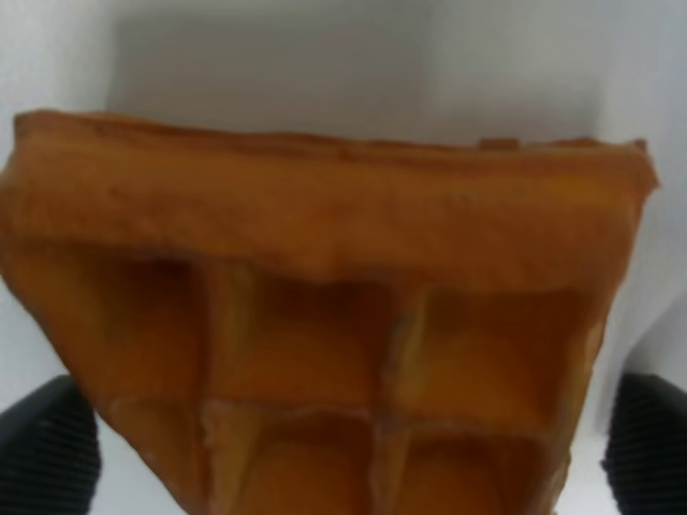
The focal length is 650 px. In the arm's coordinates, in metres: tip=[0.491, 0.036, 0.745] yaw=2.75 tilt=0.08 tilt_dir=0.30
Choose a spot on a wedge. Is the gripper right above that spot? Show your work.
Wedge: at (344, 456)
Where the gripper would land: (359, 421)
Offset right in the image ≈ -0.003 m
Offset up in the image ≈ 0.011 m, after correcting for the viewing angle (in raw pixels, the point is below the landing spot)
Image right, in the arm's axes = (cos(yaw), sin(yaw)) = (cos(2.75), sin(2.75)) = (-0.924, 0.382)
Image up, in the arm's axes = (-sin(yaw), cos(yaw)) = (-0.382, -0.924)
Move = offset right × image right + offset up × image up = -0.003 × (-0.924, 0.382) + 0.011 × (-0.382, -0.924) = (-0.001, -0.011) m
New position = tip + move = (0.491, 0.036) + (-0.001, -0.011) = (0.490, 0.025) m
Distance to move = √((-0.001)² + (-0.011)²) = 0.011 m
Lined up (within 0.02 m)? 0.011 < 0.02, so yes
